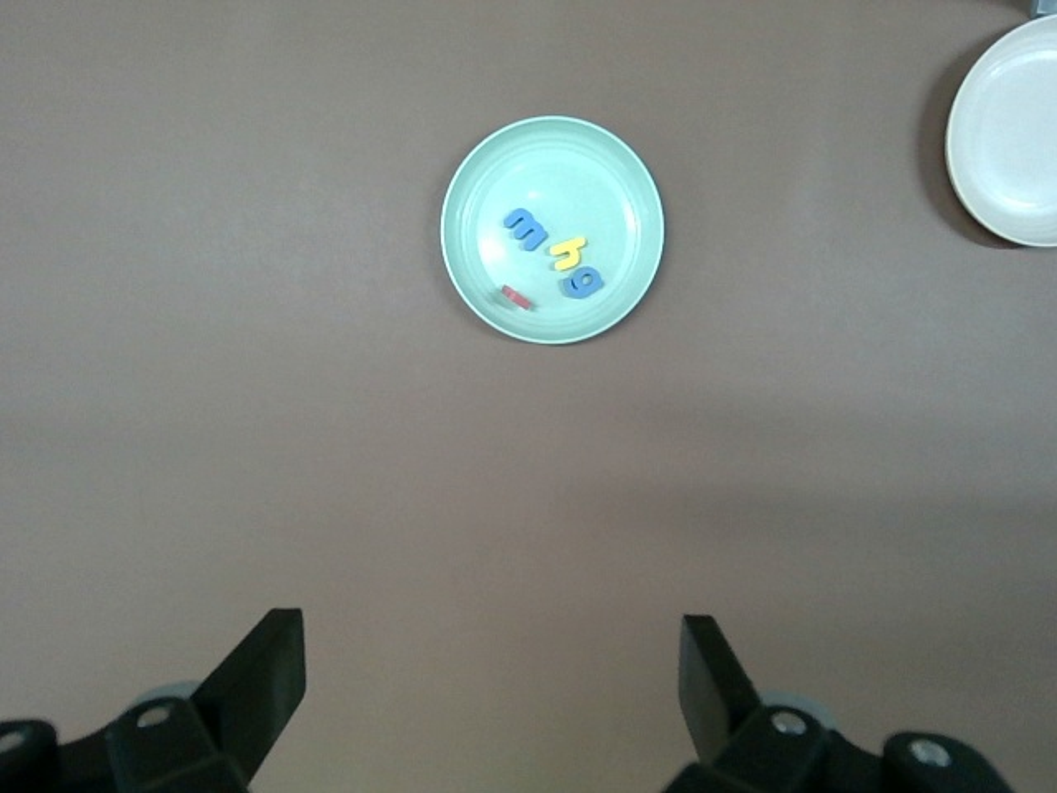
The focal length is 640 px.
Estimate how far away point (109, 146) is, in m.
0.582
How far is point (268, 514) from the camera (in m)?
0.630
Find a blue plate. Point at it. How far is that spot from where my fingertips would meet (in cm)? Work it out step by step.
Where the fingertips would meet: at (493, 645), depth ≈ 16.4 cm
Blue plate: at (559, 177), depth ≈ 58.6 cm
Forward = object depth − fingertip depth = 58.6 − 16.4 = 42.2 cm
Right of the fingertips ≈ 3.4 cm
Down from the fingertips ≈ -26.9 cm
Total distance = √(forward² + right² + down²) = √(42.2² + 3.4² + (-26.9)²) = 50.2 cm
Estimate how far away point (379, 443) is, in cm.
62.2
